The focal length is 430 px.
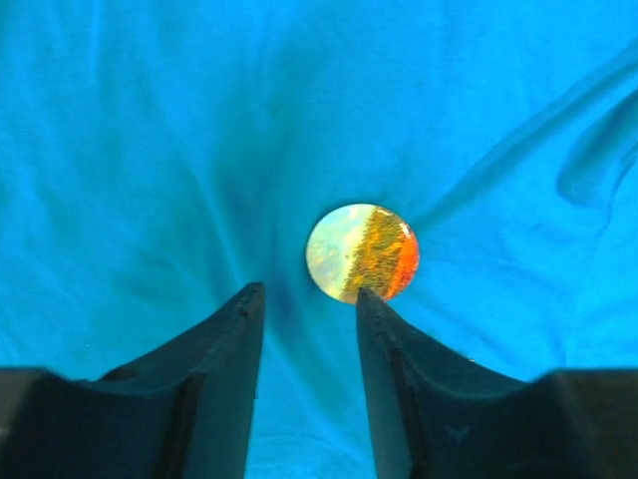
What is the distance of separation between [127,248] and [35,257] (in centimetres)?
3.9

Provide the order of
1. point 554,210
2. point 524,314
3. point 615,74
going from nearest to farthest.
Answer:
point 615,74 < point 554,210 < point 524,314

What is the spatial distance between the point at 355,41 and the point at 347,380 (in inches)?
5.76

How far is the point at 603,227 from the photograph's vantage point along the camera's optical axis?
0.564ft

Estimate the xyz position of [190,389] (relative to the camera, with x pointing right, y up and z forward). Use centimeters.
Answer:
(-1.9, -2.3, 6.4)

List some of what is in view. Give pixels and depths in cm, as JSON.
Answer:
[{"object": "plain teal shirt", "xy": [100, 150], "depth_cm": 15.7}]

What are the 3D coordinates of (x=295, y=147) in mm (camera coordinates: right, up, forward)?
(-8, 33, 157)

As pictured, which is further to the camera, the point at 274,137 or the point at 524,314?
the point at 524,314

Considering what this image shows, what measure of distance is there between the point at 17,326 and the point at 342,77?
0.582ft

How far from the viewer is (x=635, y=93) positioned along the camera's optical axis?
14.9cm

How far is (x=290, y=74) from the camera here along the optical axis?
14.6 centimetres

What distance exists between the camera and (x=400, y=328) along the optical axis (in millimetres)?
102

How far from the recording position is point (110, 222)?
0.556ft

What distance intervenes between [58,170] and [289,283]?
99mm

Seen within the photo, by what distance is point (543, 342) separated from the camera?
0.197 metres

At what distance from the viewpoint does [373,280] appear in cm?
17.4

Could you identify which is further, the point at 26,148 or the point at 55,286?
the point at 55,286

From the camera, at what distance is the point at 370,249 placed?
0.171 meters
